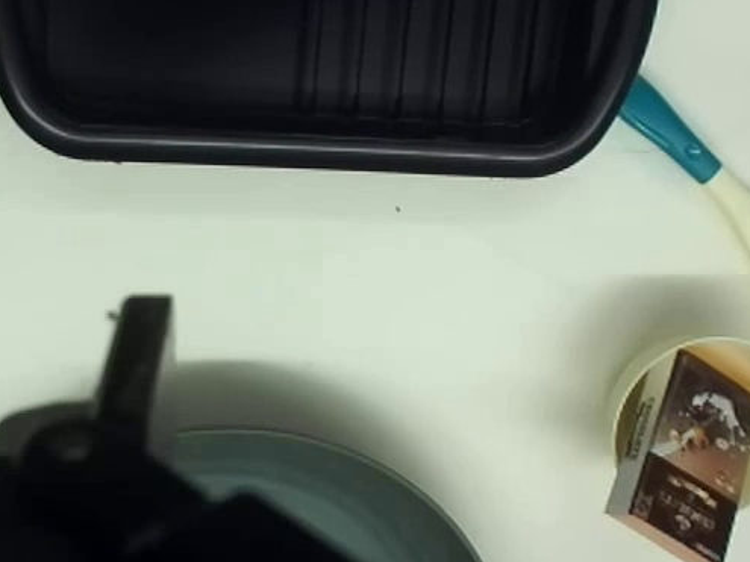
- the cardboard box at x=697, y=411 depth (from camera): 46.7 centimetres
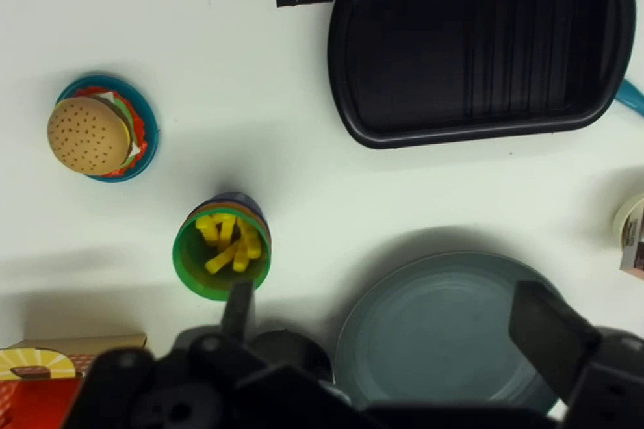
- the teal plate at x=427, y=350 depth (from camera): 53.8 centimetres
